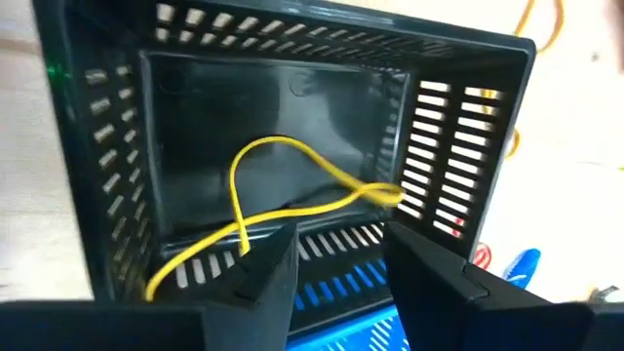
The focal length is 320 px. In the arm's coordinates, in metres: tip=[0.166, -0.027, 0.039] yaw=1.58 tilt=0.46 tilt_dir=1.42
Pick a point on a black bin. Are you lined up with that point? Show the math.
Black bin: pixel (187, 77)
Spot straight below the gripper: (287, 178)
Gap right in the image ≈ -0.038 m
Gap up in the image ≈ 0.049 m
Image right, in the arm's axes = (cos(yaw), sin(yaw)) = (cos(1.58), sin(1.58)) = (-0.009, 1.000)
Image up, in the arm's axes = (-sin(yaw), cos(yaw)) = (-1.000, -0.009)
Move = gap right · image right + gap up · image up = -0.038 · (-0.009, 1.000) + 0.049 · (-1.000, -0.009) = (-0.049, -0.038) m
New position = tip + move = (0.166, -0.027) + (-0.049, -0.038) = (0.117, -0.065) m
Length of the move = √((-0.049)² + (-0.038)²) = 0.062 m
Lined up (within 0.02 m)? 0.062 ≥ 0.02, so no
